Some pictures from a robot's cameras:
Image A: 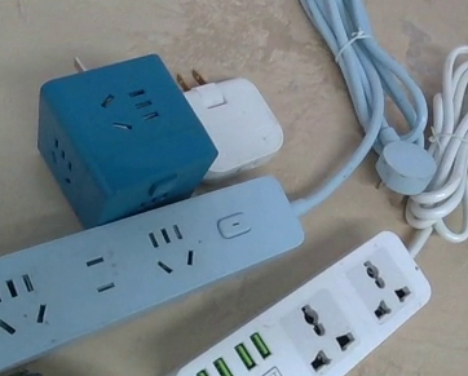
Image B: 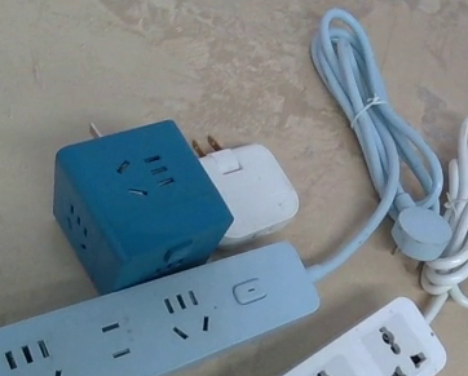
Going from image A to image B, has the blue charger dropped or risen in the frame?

dropped

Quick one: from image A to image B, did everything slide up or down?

down

